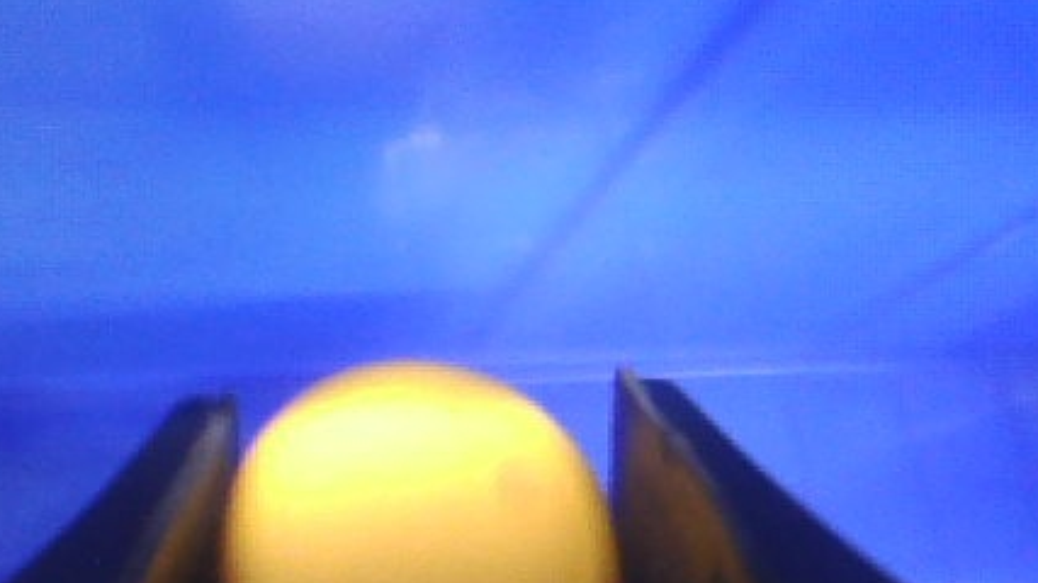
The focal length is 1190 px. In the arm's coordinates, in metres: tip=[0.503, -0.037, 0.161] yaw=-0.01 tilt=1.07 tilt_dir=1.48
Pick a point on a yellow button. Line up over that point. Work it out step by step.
Yellow button: at (416, 557)
Spot straight below the gripper: (427, 479)
Offset right in the picture ≈ -0.002 m
Offset up in the picture ≈ -0.010 m
Picture right, in the arm's axes = (cos(yaw), sin(yaw)) = (cos(-0.01), sin(-0.01)) = (1.000, -0.010)
Picture up, in the arm's axes = (-sin(yaw), cos(yaw)) = (0.010, 1.000)
Move = offset right * picture right + offset up * picture up = -0.002 * (1.000, -0.010) + (-0.010) * (0.010, 1.000) = (-0.002, -0.010) m
New position = tip + move = (0.503, -0.037) + (-0.002, -0.010) = (0.501, -0.047) m
Length of the move = sqrt((-0.002)^2 + (-0.010)^2) = 0.010 m
Lined up already (within 0.02 m)? 0.010 < 0.02, so yes
